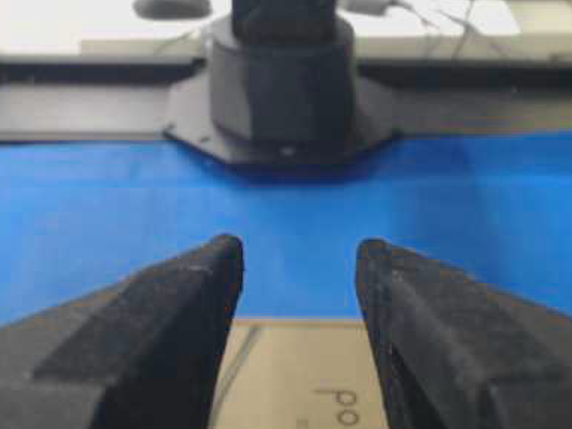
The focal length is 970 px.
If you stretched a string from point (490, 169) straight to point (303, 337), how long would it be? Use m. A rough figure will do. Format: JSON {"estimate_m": 0.26}
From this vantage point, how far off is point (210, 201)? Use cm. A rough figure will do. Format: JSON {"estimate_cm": 72}
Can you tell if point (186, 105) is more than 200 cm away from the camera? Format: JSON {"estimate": false}
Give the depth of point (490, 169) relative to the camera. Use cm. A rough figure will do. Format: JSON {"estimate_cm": 75}
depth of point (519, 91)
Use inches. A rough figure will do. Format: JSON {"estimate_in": 35}
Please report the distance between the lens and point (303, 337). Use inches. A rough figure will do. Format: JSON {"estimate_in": 23}
